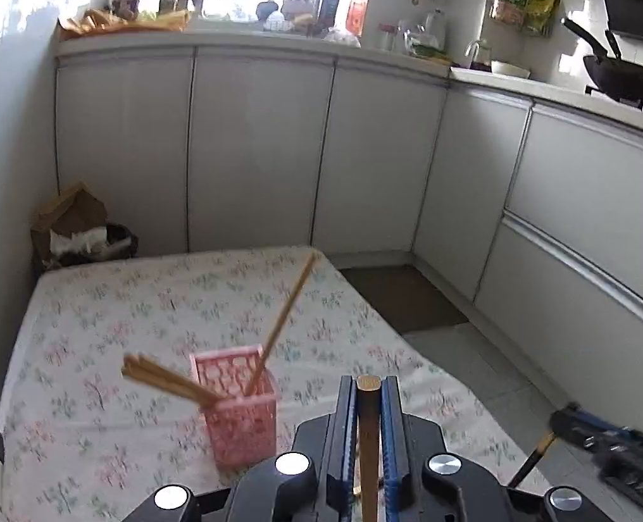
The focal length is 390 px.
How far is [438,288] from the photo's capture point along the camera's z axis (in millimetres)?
1306

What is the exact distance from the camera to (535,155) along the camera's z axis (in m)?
0.845

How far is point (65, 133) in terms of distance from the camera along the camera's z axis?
0.848 meters

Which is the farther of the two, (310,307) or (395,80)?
(395,80)

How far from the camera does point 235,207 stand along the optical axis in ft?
3.689

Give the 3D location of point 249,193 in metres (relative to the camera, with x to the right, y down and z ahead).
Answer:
(-0.211, -0.196, 1.118)

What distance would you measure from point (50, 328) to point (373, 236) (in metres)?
1.061

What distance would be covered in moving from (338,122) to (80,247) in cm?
77.4

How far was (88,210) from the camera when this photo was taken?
82.7cm

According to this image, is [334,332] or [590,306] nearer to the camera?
[334,332]

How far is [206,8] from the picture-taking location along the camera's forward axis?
1286 mm

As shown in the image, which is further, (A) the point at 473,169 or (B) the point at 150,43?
(A) the point at 473,169

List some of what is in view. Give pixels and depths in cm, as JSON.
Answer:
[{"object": "pink lattice utensil holder", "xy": [240, 410], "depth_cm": 31.9}, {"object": "brown chopstick", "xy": [369, 493], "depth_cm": 11.0}, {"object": "cardboard box", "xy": [71, 224], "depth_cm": 79.4}, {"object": "floral-cloth table", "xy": [150, 309], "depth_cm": 56.7}, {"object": "brown mat", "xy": [403, 297], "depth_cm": 127.5}, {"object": "wok", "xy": [631, 81], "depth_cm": 69.3}]

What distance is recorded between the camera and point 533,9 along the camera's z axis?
1196mm

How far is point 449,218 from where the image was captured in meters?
1.203

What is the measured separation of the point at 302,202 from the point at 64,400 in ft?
3.002

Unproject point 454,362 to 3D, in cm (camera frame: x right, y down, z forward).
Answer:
(36.1, 27.7, 100.1)

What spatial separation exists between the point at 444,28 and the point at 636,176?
3.967 feet
